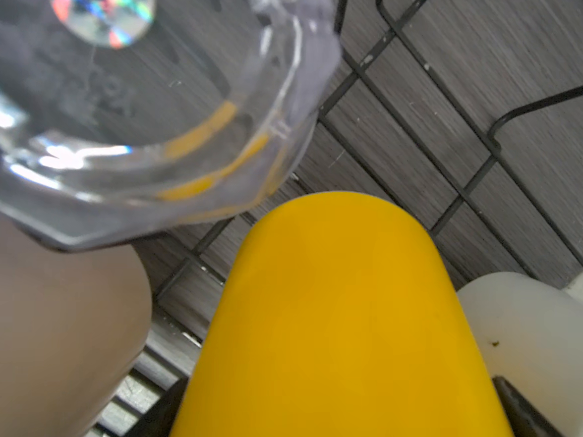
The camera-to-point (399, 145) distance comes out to one hundred sixty-six millimetres.
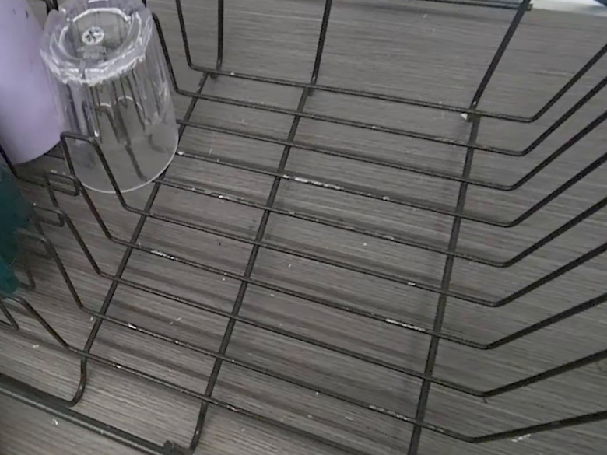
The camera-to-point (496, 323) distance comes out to three hundred sixty millimetres.
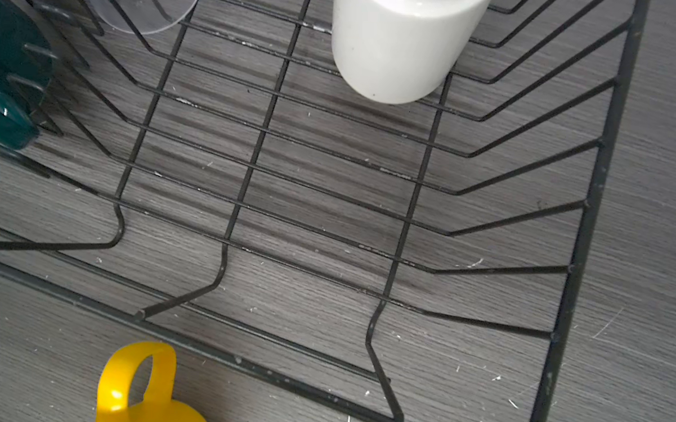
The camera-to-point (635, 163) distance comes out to two hundred ninety-one millimetres.
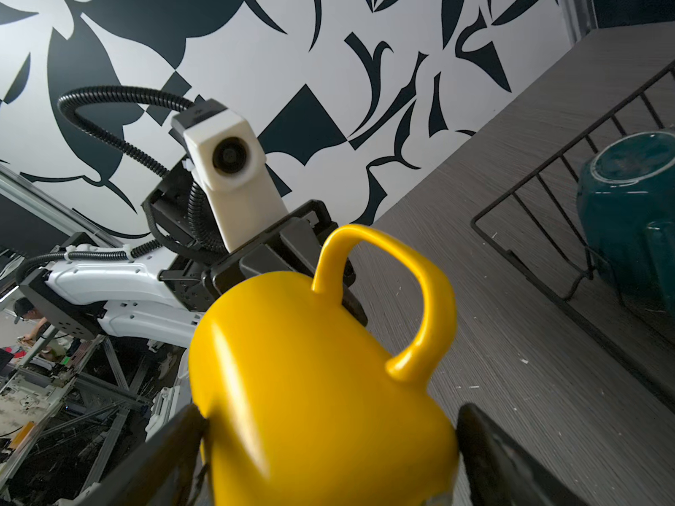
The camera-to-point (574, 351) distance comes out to two hundred seventy-nine millimetres.
